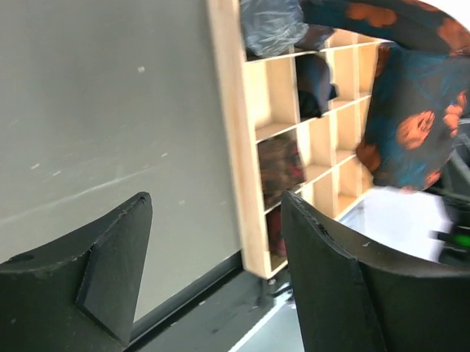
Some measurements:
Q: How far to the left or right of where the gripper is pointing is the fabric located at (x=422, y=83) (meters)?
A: 0.120 meters to the right.
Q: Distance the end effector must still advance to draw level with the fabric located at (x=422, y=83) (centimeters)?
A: 7.1 centimeters.
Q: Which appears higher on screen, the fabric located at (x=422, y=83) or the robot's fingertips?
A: The fabric located at (x=422, y=83).
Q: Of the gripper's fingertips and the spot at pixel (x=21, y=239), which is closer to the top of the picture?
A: The gripper's fingertips.
